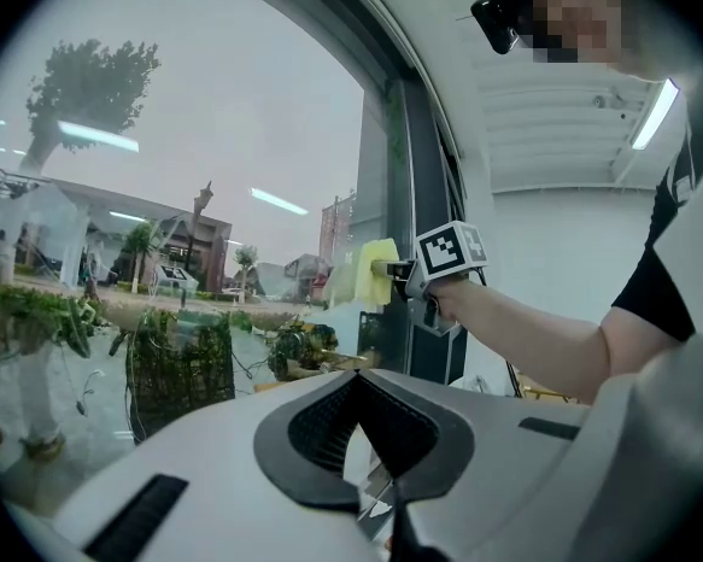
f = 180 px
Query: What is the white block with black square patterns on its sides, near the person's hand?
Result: It is a cube with printed marker patterns, mounted on the hand-held device.
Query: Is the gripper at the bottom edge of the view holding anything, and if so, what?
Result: Nothing that can be clearly seen
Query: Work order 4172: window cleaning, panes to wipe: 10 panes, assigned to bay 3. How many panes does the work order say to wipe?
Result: 10 panes
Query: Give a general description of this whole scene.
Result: A person in a dark short-sleeved top is using a hand-held device to press something against a large window in a white room. Through the glass there are trees, plants, low buildings and a grey sky. Ceiling lights are reflected in the window, and part of a pale gripper with black jaws fills the bottom of the view.
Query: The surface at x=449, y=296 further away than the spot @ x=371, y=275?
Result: no
